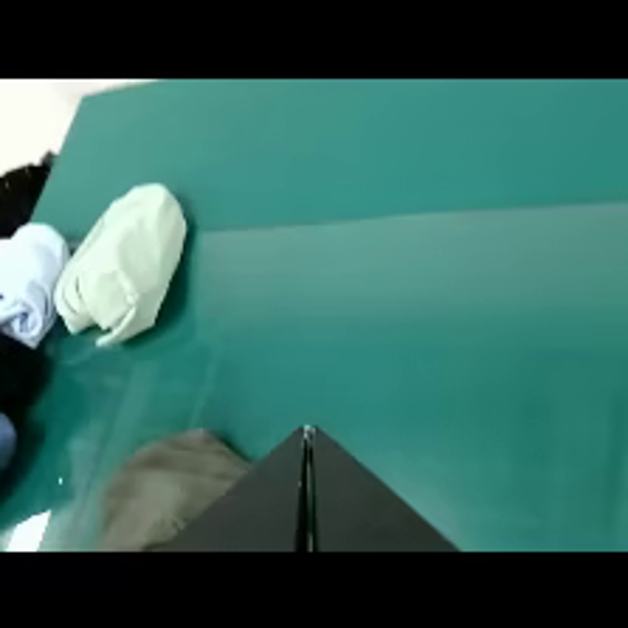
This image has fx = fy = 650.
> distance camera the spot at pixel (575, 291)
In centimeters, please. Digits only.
58.3
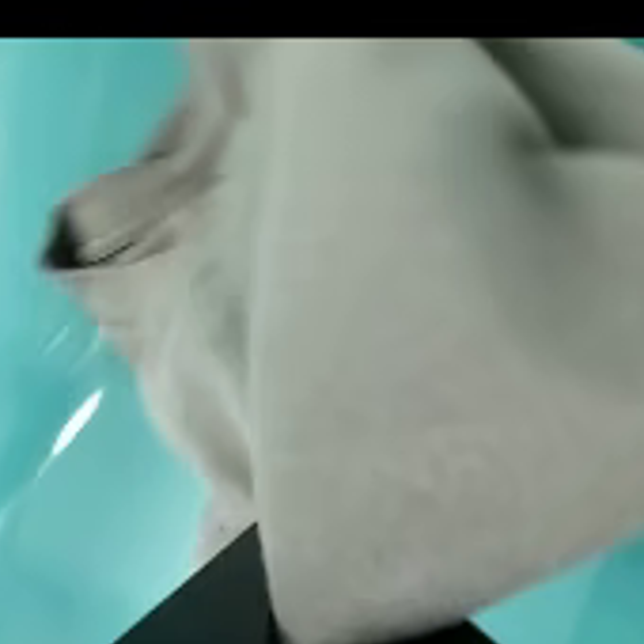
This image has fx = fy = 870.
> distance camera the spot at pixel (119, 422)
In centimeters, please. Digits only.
36.6
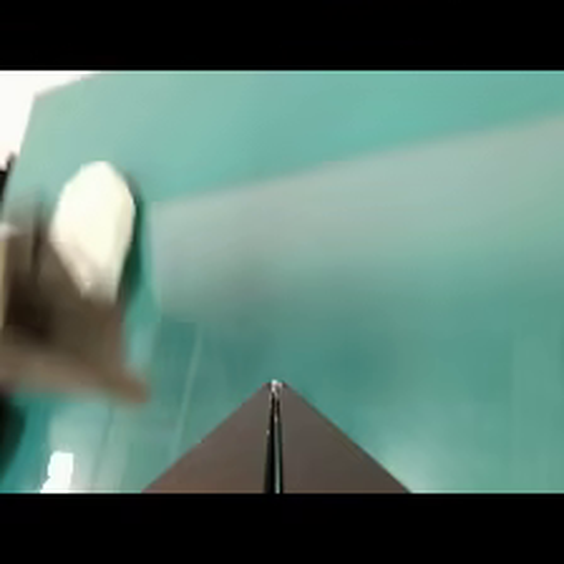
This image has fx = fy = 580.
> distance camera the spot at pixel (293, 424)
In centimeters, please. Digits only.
14.1
